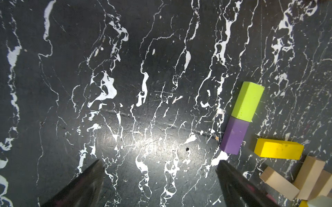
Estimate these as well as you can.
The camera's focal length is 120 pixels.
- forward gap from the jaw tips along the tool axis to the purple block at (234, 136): 0.09 meters.
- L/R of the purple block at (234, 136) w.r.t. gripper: Right.
